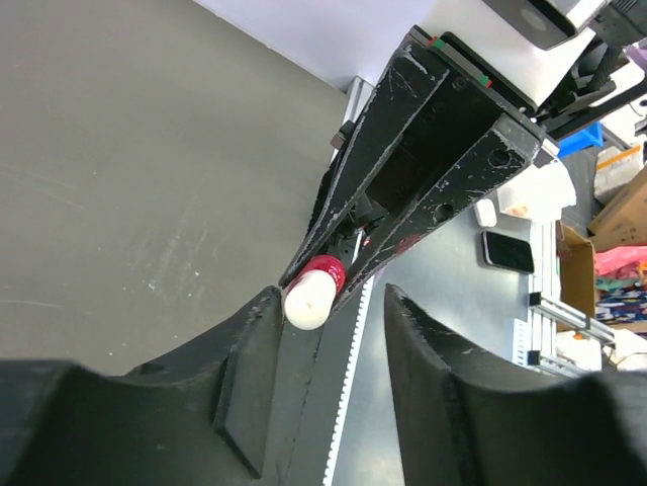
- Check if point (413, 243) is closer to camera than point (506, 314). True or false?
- true
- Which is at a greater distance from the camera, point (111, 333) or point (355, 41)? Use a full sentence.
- Of point (111, 333) and point (355, 41), the more remote from the camera is point (355, 41).
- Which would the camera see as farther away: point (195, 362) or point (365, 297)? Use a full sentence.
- For point (195, 362) versus point (365, 297), the deeper object is point (365, 297).
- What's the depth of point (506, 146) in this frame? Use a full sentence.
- In camera coordinates, point (506, 146) has a depth of 0.152 m.
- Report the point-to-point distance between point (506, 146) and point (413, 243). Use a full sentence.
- The distance from point (506, 146) to point (413, 243) is 0.057 m.
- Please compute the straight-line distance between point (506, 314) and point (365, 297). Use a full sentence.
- From point (506, 314) to point (365, 297) it is 0.334 m.
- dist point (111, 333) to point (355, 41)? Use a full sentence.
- Measured point to point, point (111, 333) and point (355, 41) are 0.605 m apart.
